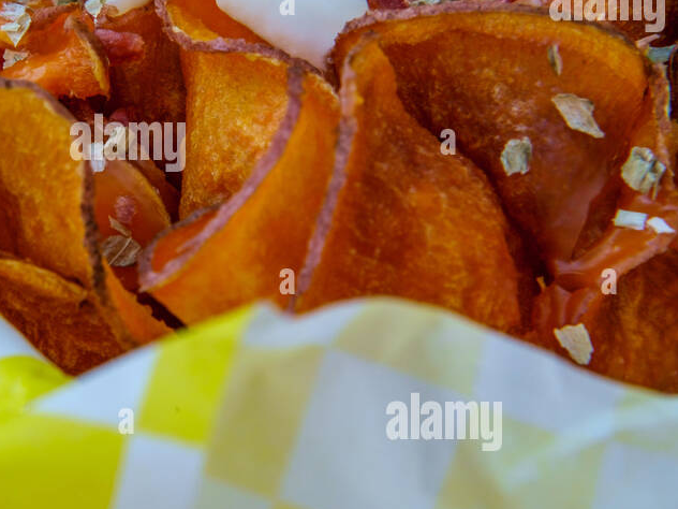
Need depth of the fried potato chip near (519, 105) from the camera.
around 20.4 cm
